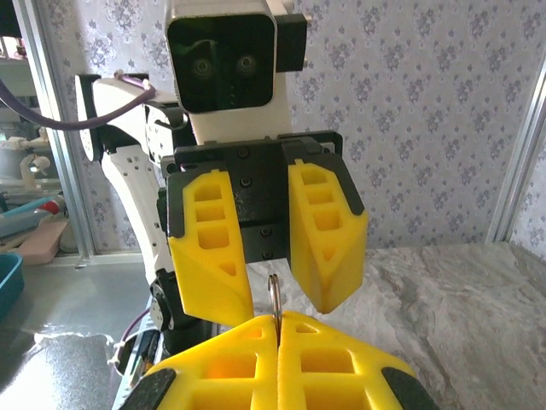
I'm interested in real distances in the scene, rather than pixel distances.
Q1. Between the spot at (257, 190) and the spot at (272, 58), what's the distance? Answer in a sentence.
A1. The 3D distance between the spot at (257, 190) and the spot at (272, 58) comes to 6.2 centimetres.

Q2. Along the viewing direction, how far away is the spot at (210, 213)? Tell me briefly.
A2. The spot at (210, 213) is at a depth of 13.0 centimetres.

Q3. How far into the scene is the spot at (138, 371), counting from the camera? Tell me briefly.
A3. The scene depth at the spot at (138, 371) is 45.9 centimetres.

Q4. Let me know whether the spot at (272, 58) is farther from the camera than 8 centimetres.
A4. Yes

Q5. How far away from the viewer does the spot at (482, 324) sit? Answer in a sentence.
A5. From the lens, the spot at (482, 324) is about 56.4 centimetres away.

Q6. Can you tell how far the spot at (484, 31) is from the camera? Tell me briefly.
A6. The scene depth at the spot at (484, 31) is 68.1 centimetres.

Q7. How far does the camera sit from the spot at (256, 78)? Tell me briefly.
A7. The spot at (256, 78) sits 14.6 centimetres from the camera.

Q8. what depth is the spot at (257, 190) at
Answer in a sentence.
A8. From where the picture was taken, the spot at (257, 190) is about 17.0 centimetres away.

